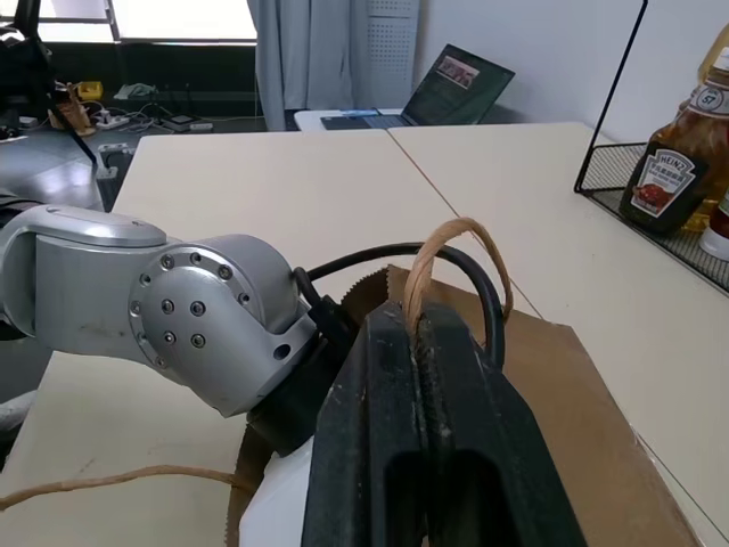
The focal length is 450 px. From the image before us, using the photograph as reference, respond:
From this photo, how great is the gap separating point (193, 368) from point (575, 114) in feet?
2.945

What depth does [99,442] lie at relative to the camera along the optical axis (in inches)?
10.33

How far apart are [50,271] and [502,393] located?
0.626 feet

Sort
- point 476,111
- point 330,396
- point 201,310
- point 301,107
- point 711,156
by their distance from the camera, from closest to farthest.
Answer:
point 330,396 → point 201,310 → point 711,156 → point 476,111 → point 301,107

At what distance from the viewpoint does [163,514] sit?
232mm

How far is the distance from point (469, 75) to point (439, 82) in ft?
0.401

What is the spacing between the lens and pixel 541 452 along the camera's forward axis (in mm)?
60

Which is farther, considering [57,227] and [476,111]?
[476,111]

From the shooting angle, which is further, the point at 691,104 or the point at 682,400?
the point at 691,104

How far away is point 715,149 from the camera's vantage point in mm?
455

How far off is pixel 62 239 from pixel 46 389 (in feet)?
0.520

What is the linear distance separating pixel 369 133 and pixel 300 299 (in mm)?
585

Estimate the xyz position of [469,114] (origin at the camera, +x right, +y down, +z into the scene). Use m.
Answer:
(0.261, -0.366, 1.041)

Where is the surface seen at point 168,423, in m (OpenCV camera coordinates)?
(-0.116, 0.093, 0.276)

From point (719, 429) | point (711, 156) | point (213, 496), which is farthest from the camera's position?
point (711, 156)

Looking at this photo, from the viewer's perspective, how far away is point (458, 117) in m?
1.073

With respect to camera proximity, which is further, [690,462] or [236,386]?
[690,462]

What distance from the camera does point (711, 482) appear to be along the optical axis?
0.273m

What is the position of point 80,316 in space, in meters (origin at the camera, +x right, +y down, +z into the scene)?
(-0.117, 0.018, 0.189)

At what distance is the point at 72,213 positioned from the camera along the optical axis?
7.69 inches

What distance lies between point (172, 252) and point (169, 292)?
0.052 ft

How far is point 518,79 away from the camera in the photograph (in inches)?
39.45

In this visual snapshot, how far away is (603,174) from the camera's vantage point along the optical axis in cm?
63.9
